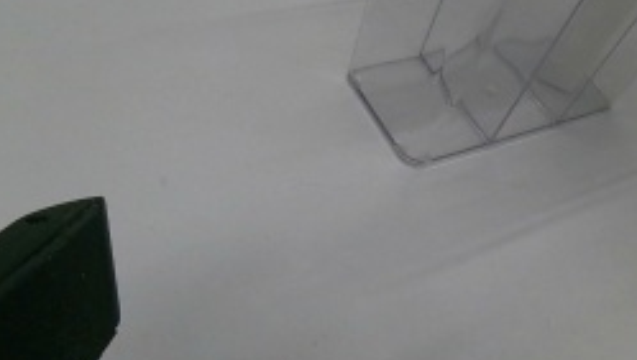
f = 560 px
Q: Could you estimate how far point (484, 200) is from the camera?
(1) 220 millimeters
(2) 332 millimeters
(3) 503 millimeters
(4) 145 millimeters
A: (1) 220 millimeters
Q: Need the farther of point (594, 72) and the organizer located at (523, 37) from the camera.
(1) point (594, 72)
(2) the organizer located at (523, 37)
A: (1) point (594, 72)
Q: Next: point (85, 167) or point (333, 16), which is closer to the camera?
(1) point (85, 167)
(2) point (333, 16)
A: (1) point (85, 167)
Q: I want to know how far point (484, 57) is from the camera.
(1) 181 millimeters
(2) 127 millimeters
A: (1) 181 millimeters
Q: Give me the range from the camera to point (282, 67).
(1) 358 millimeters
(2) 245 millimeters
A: (2) 245 millimeters
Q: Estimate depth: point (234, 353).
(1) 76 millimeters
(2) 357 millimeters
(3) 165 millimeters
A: (3) 165 millimeters
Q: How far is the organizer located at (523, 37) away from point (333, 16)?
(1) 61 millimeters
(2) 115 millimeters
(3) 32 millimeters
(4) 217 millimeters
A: (2) 115 millimeters
